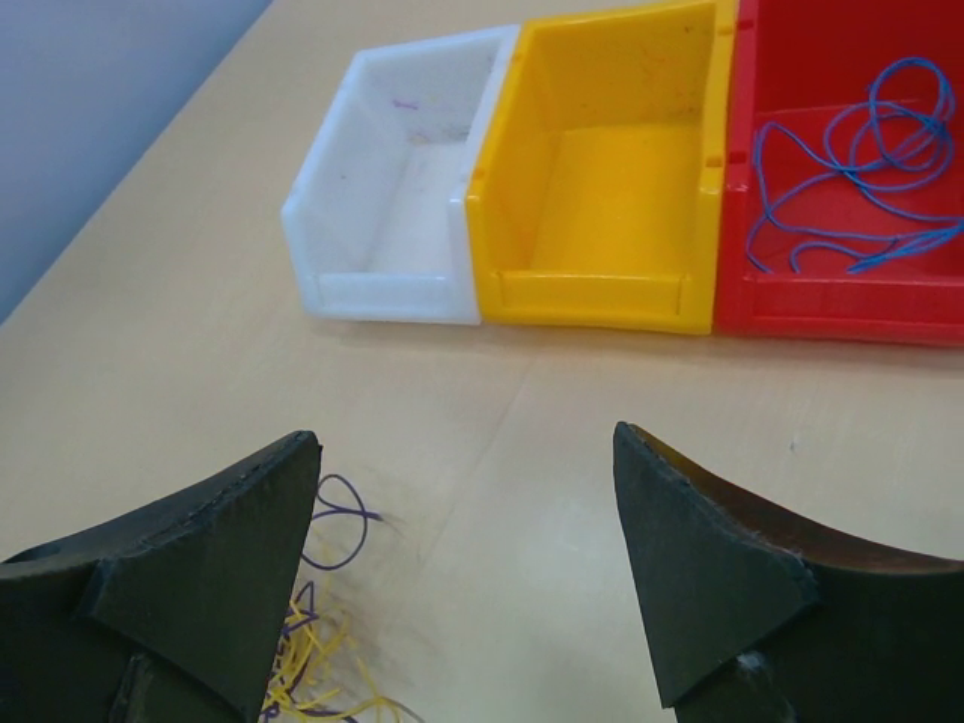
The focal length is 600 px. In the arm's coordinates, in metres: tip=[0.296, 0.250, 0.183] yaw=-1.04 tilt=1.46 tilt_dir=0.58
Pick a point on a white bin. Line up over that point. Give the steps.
White bin: pixel (395, 198)
Where the gripper would land: (591, 581)
Offset right in the image ~ -0.111 m
Offset up in the image ~ 0.271 m
Image right, in the arm's axes = (cos(yaw), sin(yaw)) = (cos(-1.04), sin(-1.04)) = (0.506, -0.862)
Image up, in the arm's axes = (-sin(yaw), cos(yaw)) = (0.862, 0.506)
Move = offset right * image right + offset up * image up = -0.111 * (0.506, -0.862) + 0.271 * (0.862, 0.506) = (0.177, 0.233) m
New position = tip + move = (0.296, 0.250) + (0.177, 0.233) = (0.473, 0.483) m
Distance to move = sqrt(0.177**2 + 0.233**2) = 0.293 m
Lined up before the move (within 0.02 m)? 0.293 >= 0.02, so no
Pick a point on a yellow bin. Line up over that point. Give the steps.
Yellow bin: pixel (603, 167)
Where the gripper would land: (591, 581)
Offset right in the image ~ 0.036 m
Offset up in the image ~ 0.248 m
Image right, in the arm's axes = (cos(yaw), sin(yaw)) = (cos(-1.04), sin(-1.04)) = (0.506, -0.862)
Image up, in the arm's axes = (-sin(yaw), cos(yaw)) = (0.862, 0.506)
Move = offset right * image right + offset up * image up = 0.036 * (0.506, -0.862) + 0.248 * (0.862, 0.506) = (0.232, 0.094) m
New position = tip + move = (0.296, 0.250) + (0.232, 0.094) = (0.528, 0.344) m
Distance to move = sqrt(0.232**2 + 0.094**2) = 0.250 m
Lined up before the move (within 0.02 m)? 0.250 >= 0.02, so no
